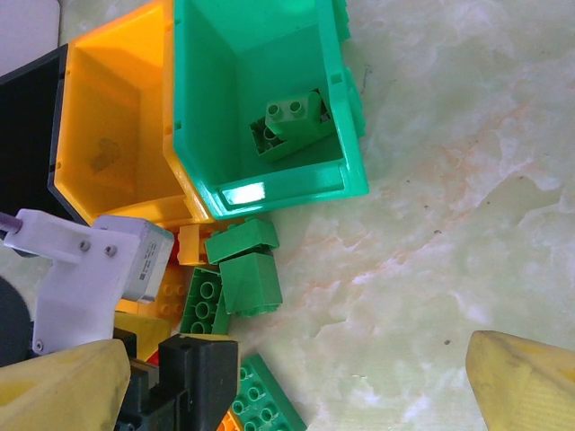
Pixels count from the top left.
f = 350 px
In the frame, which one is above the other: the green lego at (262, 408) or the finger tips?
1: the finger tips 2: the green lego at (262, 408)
1
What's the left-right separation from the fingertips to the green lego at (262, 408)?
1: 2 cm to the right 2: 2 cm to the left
2
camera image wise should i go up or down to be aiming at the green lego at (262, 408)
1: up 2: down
2
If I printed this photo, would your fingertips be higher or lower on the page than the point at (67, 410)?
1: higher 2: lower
1
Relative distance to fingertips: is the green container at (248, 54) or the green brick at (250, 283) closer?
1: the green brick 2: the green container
1
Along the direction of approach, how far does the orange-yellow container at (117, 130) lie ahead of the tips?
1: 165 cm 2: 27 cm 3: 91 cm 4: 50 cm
2
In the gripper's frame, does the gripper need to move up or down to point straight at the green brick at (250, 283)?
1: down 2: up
1
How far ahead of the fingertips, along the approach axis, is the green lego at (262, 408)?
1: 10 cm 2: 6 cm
1
